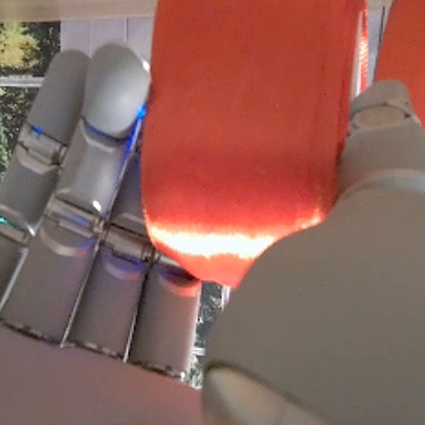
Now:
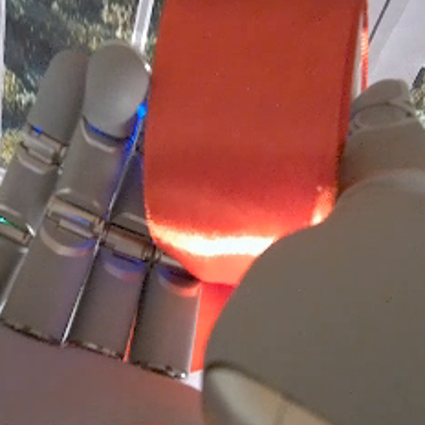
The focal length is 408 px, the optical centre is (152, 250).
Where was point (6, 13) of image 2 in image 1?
hidden
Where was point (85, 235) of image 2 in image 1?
moved
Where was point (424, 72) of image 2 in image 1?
hidden
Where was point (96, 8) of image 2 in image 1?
hidden
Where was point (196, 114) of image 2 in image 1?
moved
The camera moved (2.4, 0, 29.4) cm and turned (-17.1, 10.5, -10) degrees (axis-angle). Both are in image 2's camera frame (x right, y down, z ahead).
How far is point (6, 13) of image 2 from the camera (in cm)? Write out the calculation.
Same point in image 1: hidden, so can't triangulate
Depth ≈ 34.1 cm
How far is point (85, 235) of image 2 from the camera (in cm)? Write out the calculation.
Same point in image 1: it moved, so can't triangulate
Depth ≈ 10.7 cm
